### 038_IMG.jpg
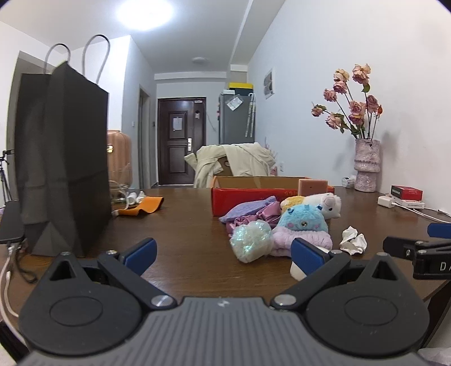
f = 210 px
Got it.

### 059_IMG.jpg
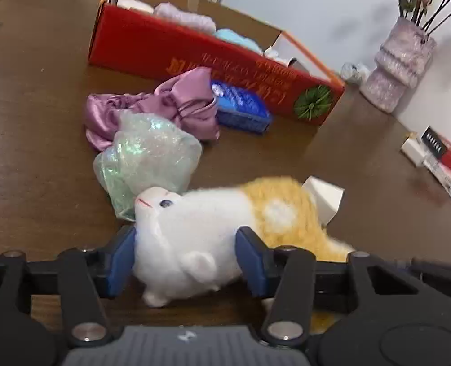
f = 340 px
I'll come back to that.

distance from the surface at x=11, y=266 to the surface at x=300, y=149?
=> 0.34 metres
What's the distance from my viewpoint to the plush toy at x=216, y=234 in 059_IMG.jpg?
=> 0.15 metres
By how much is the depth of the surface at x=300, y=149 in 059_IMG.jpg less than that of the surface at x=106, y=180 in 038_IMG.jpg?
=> 0.08 metres
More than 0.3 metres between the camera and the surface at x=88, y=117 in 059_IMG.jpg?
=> nope
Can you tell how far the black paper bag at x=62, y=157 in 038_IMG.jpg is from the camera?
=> 0.25 metres
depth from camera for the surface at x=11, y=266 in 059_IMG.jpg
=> 0.08 metres
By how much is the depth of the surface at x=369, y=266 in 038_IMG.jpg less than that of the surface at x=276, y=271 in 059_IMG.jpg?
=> 0.03 metres
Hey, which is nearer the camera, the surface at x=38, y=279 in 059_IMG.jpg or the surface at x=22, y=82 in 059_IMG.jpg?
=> the surface at x=38, y=279 in 059_IMG.jpg
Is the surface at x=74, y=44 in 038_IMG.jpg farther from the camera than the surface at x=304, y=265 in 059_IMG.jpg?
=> yep
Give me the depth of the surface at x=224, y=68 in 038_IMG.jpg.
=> 4.13 metres
